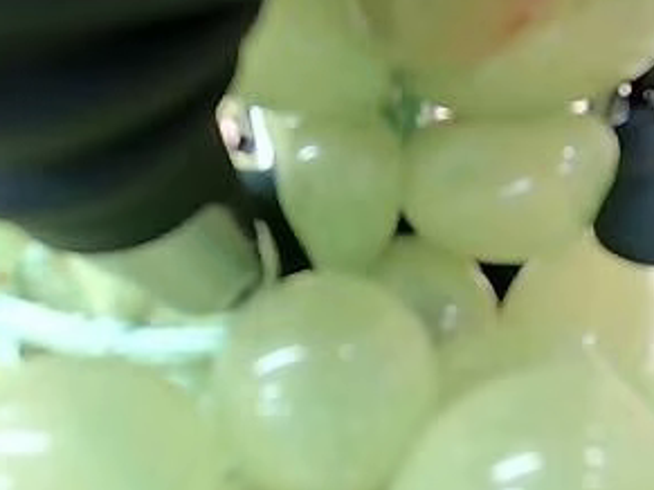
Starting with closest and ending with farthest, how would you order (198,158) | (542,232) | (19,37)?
(19,37), (198,158), (542,232)

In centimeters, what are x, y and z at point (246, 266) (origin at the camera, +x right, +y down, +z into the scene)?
(-1.0, 0.3, 9.0)

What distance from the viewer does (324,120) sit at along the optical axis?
9.0 cm

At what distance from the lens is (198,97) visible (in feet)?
0.21

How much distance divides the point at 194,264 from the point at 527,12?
0.148ft

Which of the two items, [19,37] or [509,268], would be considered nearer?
[19,37]

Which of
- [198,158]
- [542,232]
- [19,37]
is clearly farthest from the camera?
[542,232]

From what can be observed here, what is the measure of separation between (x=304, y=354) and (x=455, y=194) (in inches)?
1.10

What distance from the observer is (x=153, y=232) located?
0.07 m

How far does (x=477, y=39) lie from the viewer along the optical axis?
7.3cm

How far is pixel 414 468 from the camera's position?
0.265ft

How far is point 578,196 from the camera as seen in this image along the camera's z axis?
8.9 centimetres

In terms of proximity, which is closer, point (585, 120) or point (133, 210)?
point (133, 210)

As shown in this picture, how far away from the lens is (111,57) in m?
0.05

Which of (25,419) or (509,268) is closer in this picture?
(25,419)

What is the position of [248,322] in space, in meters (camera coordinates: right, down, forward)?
(-0.009, 0.009, 0.084)

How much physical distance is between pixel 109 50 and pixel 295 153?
0.04m

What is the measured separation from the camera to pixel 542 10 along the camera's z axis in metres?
0.07

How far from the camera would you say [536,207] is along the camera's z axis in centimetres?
8.9

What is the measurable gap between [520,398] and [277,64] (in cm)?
4.7

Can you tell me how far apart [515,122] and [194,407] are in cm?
5.2

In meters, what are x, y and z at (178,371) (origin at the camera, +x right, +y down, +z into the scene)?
(-0.018, 0.016, 0.089)
